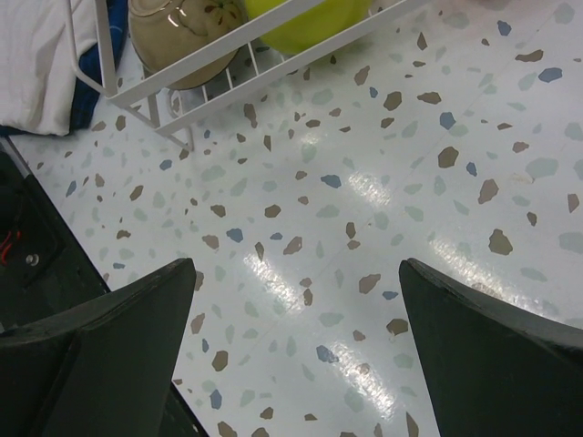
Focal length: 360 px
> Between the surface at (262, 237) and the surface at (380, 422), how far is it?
17.6 centimeters
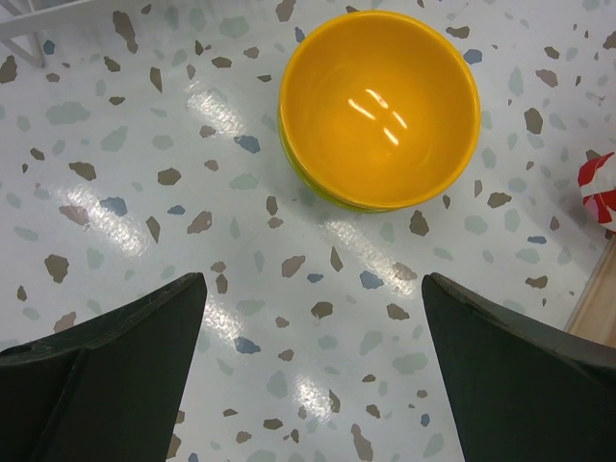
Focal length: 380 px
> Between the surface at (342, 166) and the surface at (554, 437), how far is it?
20.0 centimeters
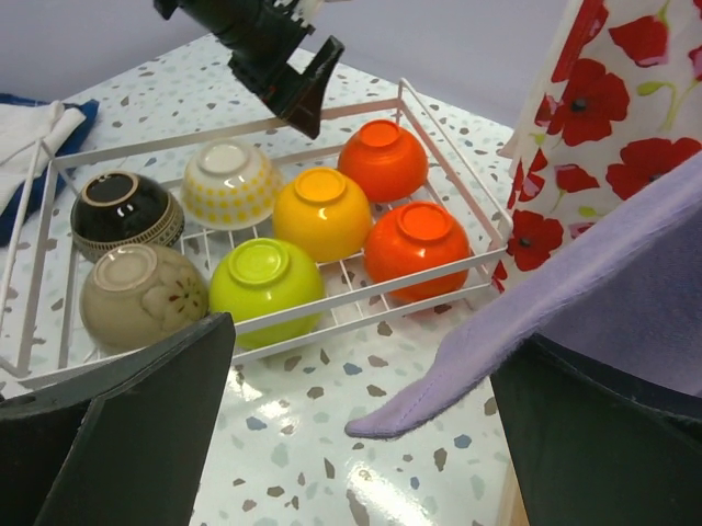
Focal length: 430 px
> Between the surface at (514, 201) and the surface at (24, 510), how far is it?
36.5 centimeters
